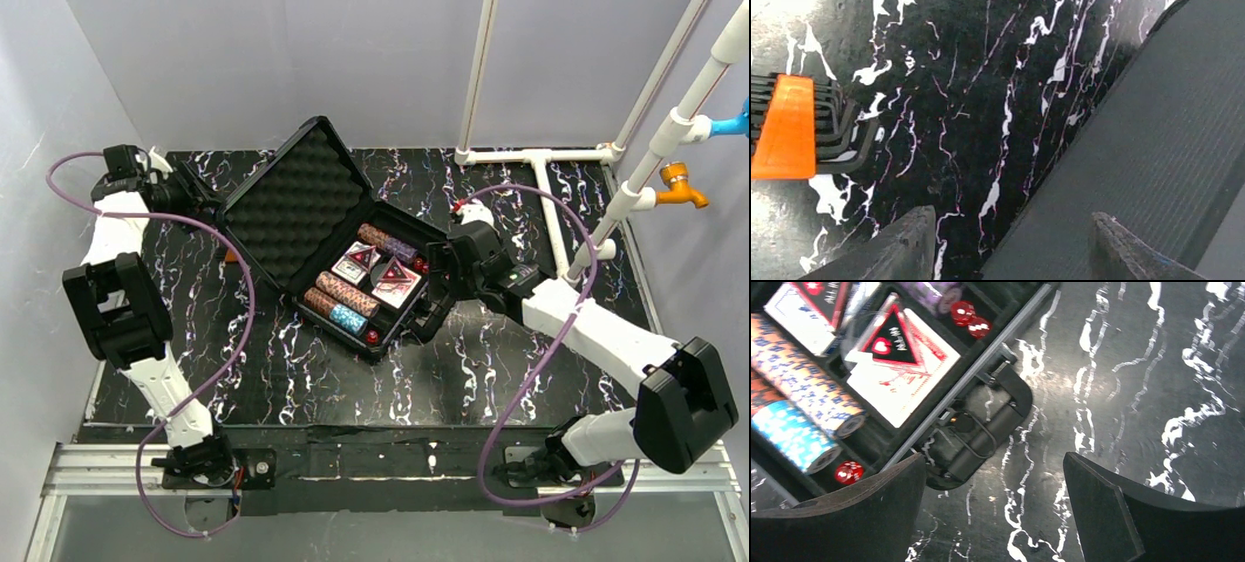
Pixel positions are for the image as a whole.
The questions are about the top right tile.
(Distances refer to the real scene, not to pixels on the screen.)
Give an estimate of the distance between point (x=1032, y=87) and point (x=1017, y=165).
5.9cm.
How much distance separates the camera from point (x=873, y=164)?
27.4cm.
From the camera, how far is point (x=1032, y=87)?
34.9cm.
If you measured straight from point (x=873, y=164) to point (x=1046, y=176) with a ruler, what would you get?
15.7cm.
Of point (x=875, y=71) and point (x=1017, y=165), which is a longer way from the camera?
Point (x=1017, y=165).
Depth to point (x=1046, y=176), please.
38.6cm.
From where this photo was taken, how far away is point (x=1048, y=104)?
36.6cm.
